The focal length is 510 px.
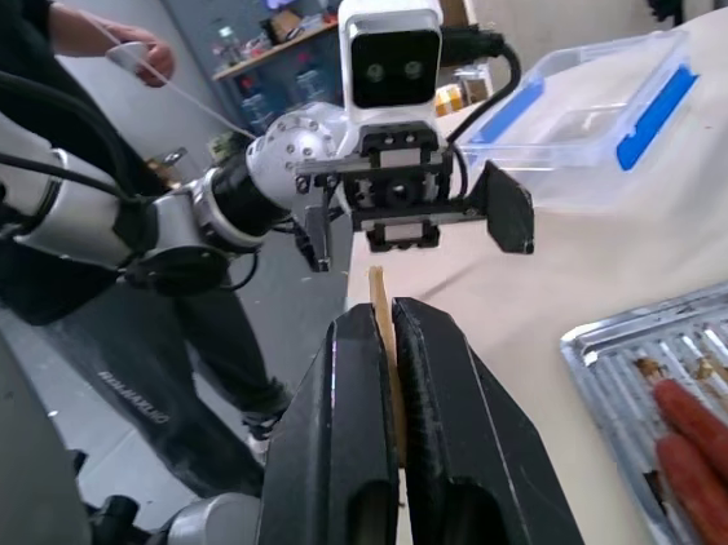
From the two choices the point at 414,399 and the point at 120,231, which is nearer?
the point at 414,399

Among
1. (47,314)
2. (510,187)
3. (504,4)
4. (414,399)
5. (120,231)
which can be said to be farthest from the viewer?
(504,4)

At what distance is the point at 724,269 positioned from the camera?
324 millimetres

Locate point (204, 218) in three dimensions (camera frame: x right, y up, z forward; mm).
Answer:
(-118, 40, 378)

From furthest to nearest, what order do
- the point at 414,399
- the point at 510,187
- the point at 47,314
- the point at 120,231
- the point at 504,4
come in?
the point at 504,4 → the point at 47,314 → the point at 120,231 → the point at 510,187 → the point at 414,399

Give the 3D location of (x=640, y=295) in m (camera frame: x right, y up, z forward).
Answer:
(0.183, -0.015, 0.336)

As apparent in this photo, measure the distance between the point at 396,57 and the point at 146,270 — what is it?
26.5 centimetres

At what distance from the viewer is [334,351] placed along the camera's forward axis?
7.5 centimetres

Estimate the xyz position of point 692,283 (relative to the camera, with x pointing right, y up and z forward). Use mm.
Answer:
(211, -7, 325)

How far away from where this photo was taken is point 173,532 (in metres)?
0.376

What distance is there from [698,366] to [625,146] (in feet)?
0.588

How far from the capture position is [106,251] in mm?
382

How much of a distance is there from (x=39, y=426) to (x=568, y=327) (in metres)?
0.318

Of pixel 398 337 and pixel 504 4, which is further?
pixel 504 4

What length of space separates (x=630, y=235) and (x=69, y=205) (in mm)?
404

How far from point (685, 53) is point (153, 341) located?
31.95 inches

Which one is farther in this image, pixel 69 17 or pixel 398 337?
pixel 69 17

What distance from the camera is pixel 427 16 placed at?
225 mm

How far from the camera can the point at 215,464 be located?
0.939 m

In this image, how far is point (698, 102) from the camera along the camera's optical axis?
48.4 centimetres

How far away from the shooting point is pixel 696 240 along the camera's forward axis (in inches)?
13.93

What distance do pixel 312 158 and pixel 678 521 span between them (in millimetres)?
274

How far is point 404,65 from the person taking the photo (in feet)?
0.765
